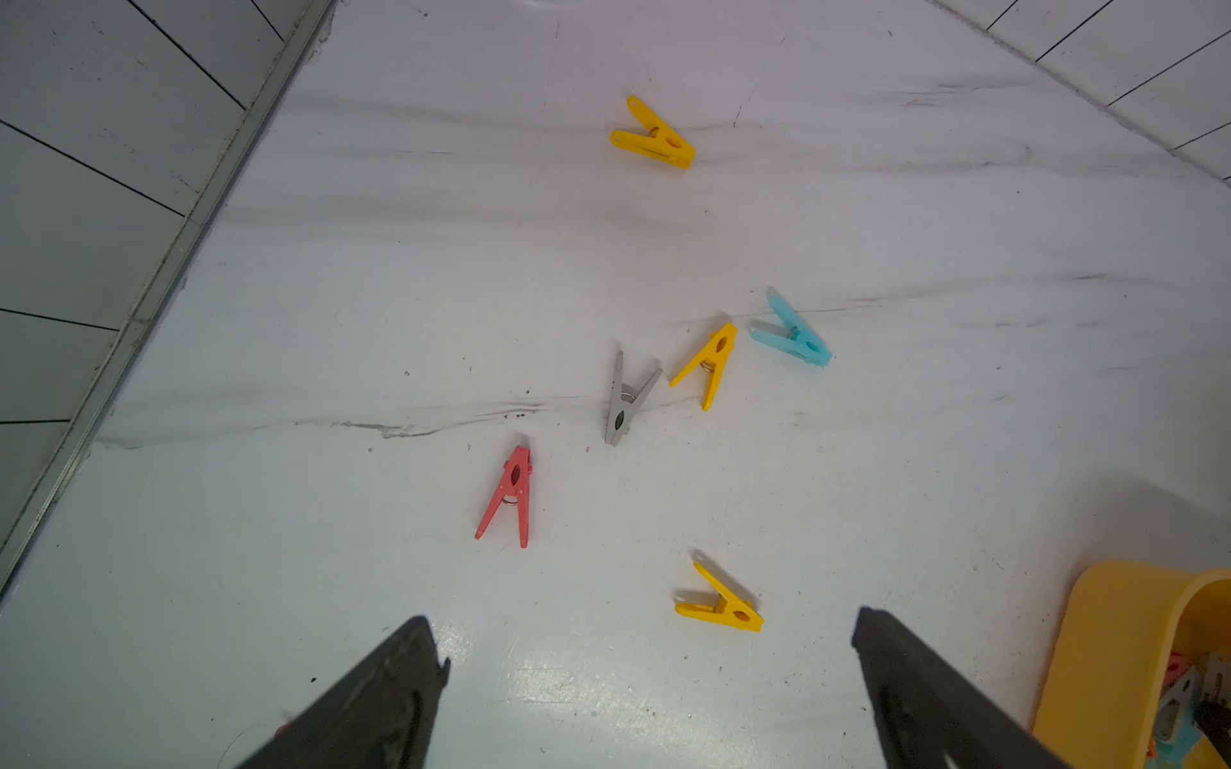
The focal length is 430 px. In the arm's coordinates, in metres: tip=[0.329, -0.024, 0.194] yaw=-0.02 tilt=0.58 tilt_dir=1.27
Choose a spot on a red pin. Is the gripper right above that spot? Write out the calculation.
Red pin: pixel (515, 482)
Spot straight below the gripper: (579, 494)
Gap right in the image ≈ -0.039 m
Gap up in the image ≈ 0.009 m
Image right, in the arm's axes = (cos(yaw), sin(yaw)) = (cos(-0.02), sin(-0.02)) = (1.000, -0.020)
Image up, in the arm's axes = (-sin(yaw), cos(yaw)) = (0.020, 1.000)
Move = gap right × image right + gap up × image up = -0.039 × (1.000, -0.020) + 0.009 × (0.020, 1.000) = (-0.039, 0.010) m
New position = tip + move = (0.329, -0.024) + (-0.039, 0.010) = (0.290, -0.014) m
Length of the move = √((-0.039)² + 0.010²) = 0.040 m
Lined up (within 0.02 m)? 0.040 ≥ 0.02, so no
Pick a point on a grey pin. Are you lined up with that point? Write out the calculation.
Grey pin: pixel (626, 398)
Spot straight below the gripper: (579, 494)
Gap right in the image ≈ 0.030 m
Gap up in the image ≈ 0.057 m
Image right, in the arm's axes = (cos(yaw), sin(yaw)) = (cos(-0.02), sin(-0.02)) = (1.000, -0.020)
Image up, in the arm's axes = (-sin(yaw), cos(yaw)) = (0.020, 1.000)
Move = gap right × image right + gap up × image up = 0.030 × (1.000, -0.020) + 0.057 × (0.020, 1.000) = (0.031, 0.056) m
New position = tip + move = (0.329, -0.024) + (0.031, 0.056) = (0.360, 0.032) m
Length of the move = √(0.031² + 0.056²) = 0.064 m
Lined up (within 0.02 m)? 0.064 ≥ 0.02, so no
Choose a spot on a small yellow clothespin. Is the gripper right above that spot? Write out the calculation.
Small yellow clothespin: pixel (733, 612)
Spot straight below the gripper: (579, 494)
Gap right in the image ≈ 0.095 m
Gap up in the image ≈ -0.070 m
Image right, in the arm's axes = (cos(yaw), sin(yaw)) = (cos(-0.02), sin(-0.02)) = (1.000, -0.020)
Image up, in the arm's axes = (-sin(yaw), cos(yaw)) = (0.020, 1.000)
Move = gap right × image right + gap up × image up = 0.095 × (1.000, -0.020) + (-0.070) × (0.020, 1.000) = (0.094, -0.072) m
New position = tip + move = (0.329, -0.024) + (0.094, -0.072) = (0.423, -0.096) m
Length of the move = √(0.094² + (-0.072)²) = 0.118 m
Lined up (within 0.02 m)? 0.118 ≥ 0.02, so no
